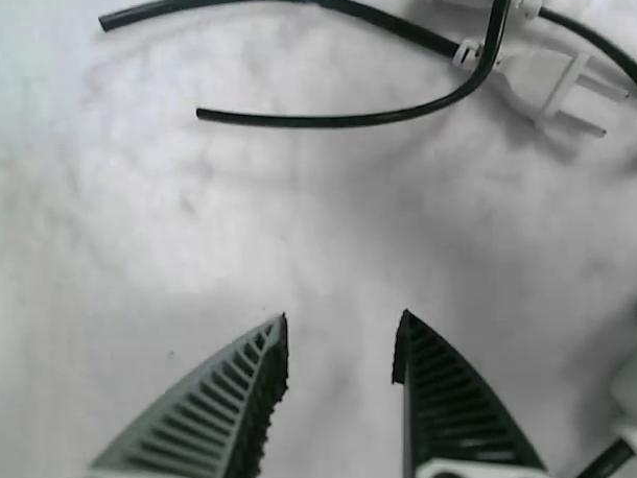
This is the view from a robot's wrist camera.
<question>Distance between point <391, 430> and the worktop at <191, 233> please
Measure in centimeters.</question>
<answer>The distance is about 7.6 cm.</answer>
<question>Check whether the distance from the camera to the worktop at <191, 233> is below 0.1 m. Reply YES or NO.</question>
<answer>NO.</answer>
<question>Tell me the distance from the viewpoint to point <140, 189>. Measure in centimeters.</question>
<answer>It's roughly 13.6 cm from the lens.</answer>
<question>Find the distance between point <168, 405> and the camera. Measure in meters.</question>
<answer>Somewhere near 0.093 m.</answer>
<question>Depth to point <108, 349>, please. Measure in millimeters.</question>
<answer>Close to 129 mm.</answer>
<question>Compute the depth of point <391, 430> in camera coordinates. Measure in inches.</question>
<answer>About 4.9 in from the camera.</answer>
